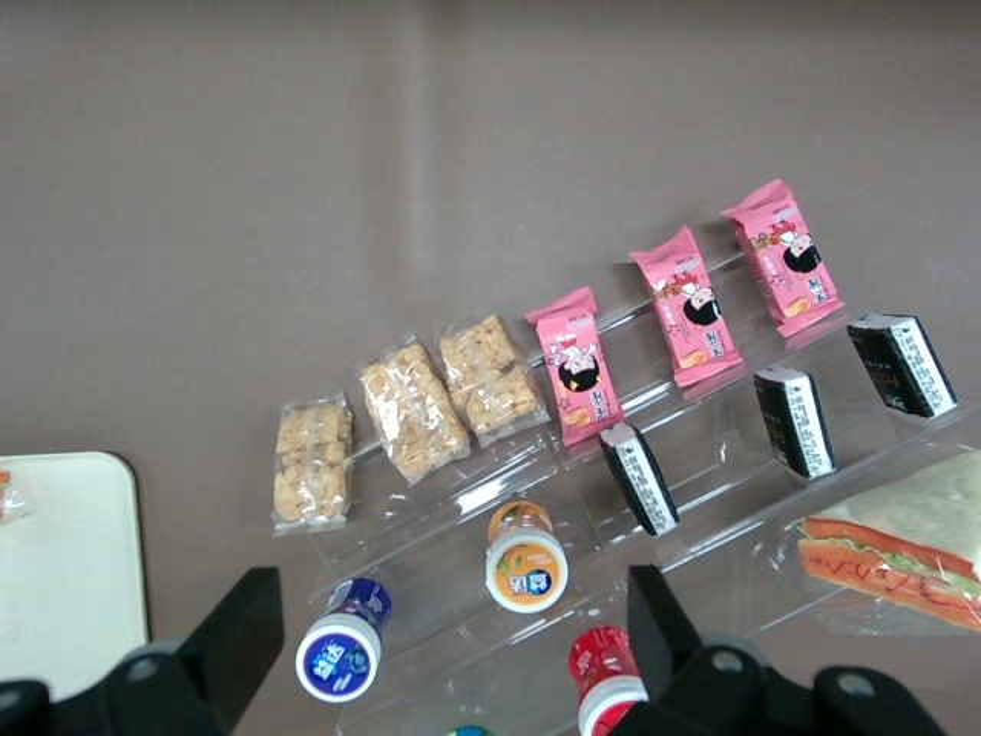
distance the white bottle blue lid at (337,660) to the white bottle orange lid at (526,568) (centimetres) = 14.2
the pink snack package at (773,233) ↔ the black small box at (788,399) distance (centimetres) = 15.4
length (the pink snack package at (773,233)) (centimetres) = 12.1
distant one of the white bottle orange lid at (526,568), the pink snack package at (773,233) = pink snack package
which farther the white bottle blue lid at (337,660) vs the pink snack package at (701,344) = pink snack package
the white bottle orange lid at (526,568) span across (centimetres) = 5.5
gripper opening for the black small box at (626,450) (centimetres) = 3.0
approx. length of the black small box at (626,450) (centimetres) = 8.5
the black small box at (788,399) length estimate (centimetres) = 8.4
